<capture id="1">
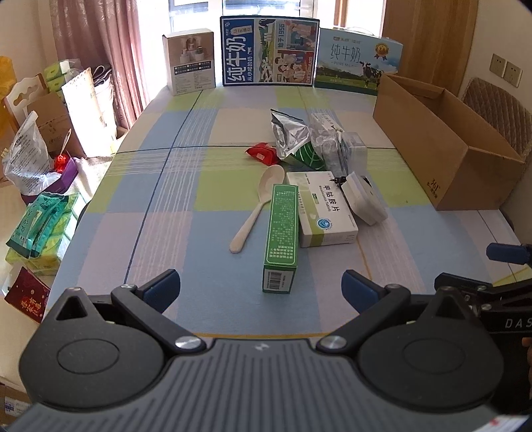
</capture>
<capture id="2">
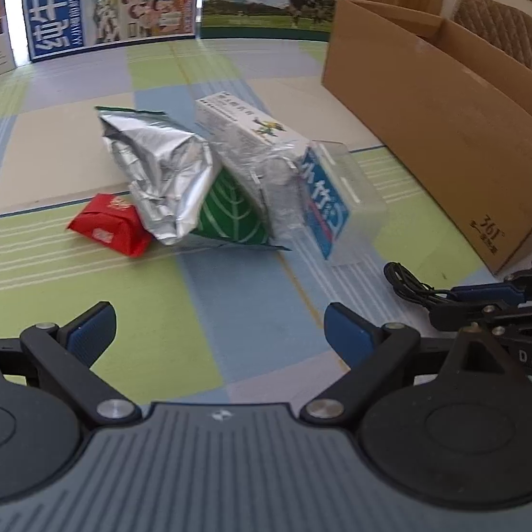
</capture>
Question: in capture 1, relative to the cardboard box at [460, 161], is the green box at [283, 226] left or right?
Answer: left

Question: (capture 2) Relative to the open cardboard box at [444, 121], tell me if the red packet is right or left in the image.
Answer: left

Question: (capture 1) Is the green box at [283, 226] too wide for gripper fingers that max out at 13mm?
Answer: Yes

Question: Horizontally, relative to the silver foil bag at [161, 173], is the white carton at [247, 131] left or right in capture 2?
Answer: right

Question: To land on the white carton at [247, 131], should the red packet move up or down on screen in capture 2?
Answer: up

